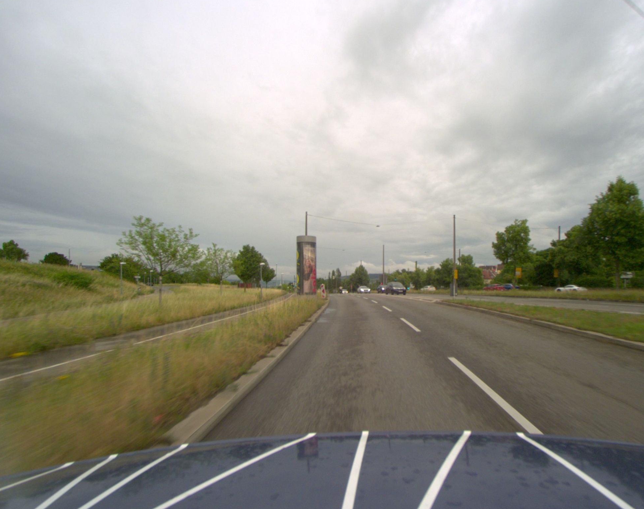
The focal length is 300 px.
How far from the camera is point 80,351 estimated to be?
31.9 ft

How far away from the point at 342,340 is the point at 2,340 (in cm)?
904

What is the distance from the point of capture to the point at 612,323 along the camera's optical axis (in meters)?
6.94

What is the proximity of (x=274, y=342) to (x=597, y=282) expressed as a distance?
174ft

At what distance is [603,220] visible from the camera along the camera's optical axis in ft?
68.5

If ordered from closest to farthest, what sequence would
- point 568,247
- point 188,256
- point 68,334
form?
point 68,334
point 188,256
point 568,247

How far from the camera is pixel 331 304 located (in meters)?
20.7

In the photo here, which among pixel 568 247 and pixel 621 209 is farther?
pixel 568 247

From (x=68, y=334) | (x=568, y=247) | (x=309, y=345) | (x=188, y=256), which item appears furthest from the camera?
(x=568, y=247)

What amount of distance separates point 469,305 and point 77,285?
3595 centimetres

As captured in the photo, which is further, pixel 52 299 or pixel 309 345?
pixel 52 299

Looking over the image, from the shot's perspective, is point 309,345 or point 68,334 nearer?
point 309,345

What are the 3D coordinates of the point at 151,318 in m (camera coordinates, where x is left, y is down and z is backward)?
(7.21, 2.84, -14.16)

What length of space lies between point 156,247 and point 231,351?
538 inches

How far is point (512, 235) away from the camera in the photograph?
3145 cm

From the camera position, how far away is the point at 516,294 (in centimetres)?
2910

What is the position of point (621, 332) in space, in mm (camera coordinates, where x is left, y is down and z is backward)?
(-7040, 1794, -5989)

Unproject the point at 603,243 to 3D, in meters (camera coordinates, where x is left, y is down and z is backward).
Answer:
(-23.72, -1.02, -22.31)

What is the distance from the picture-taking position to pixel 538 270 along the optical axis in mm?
49827

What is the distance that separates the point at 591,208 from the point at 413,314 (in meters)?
22.3

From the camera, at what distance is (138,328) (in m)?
12.9

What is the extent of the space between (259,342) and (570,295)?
28.6 meters

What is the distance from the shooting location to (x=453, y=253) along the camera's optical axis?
43.3 meters
